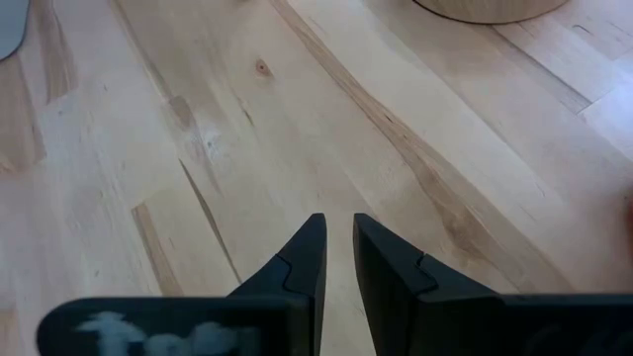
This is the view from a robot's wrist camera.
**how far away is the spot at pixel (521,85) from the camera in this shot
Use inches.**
It's about 7.9 inches away.

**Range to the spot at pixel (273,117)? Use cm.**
About 22.0 centimetres from the camera.

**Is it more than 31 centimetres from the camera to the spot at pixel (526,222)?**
nope

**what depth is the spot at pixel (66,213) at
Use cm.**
I'd say 21.9 centimetres.

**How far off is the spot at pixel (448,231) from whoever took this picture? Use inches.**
I'd estimate 6.9 inches.

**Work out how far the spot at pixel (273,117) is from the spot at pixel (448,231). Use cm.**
I'd say 13.2 centimetres.

